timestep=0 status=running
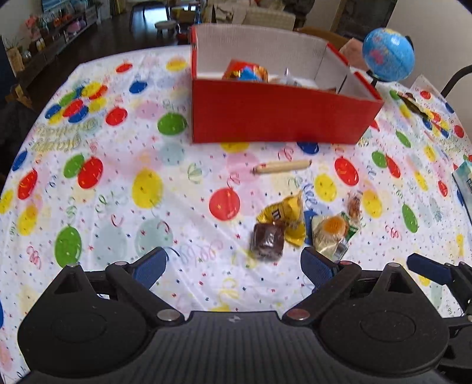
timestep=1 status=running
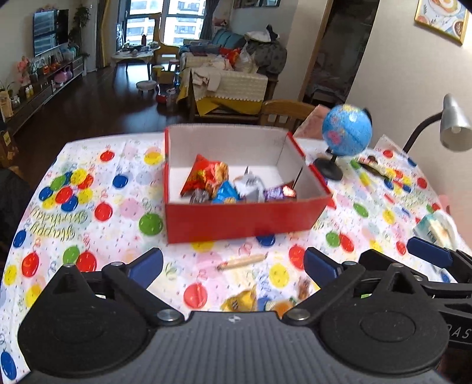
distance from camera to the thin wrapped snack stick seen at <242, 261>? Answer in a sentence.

The photo places the thin wrapped snack stick seen at <242, 261> at a depth of 34.9cm.

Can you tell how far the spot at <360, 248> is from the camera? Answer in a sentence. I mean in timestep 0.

The z-distance from the camera to the spot at <360, 248> is 25.0cm.

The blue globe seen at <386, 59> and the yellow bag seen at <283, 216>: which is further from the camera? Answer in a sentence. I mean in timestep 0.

Of the blue globe seen at <386, 59> and the yellow bag seen at <283, 216>, the more distant from the viewpoint is the blue globe.

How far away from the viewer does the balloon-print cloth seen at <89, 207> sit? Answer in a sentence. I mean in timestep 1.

Along the camera's viewing axis, the balloon-print cloth seen at <89, 207> is 37.1cm out.

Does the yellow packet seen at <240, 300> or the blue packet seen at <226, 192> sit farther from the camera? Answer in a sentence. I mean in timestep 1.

Of the yellow packet seen at <240, 300> and the blue packet seen at <226, 192>, the camera is farther from the blue packet.

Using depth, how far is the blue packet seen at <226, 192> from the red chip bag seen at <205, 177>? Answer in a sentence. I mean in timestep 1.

Measured in 3D, the distance from the blue packet seen at <226, 192> to the red chip bag seen at <205, 177> is 4.9cm.

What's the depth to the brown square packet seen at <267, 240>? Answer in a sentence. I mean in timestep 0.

The brown square packet seen at <267, 240> sits 21.8cm from the camera.

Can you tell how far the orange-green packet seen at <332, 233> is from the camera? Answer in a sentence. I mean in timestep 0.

The distance from the camera to the orange-green packet seen at <332, 233> is 22.2cm.

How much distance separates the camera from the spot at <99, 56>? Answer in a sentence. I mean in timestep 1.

The estimated depth of the spot at <99, 56> from the camera is 317.9cm.

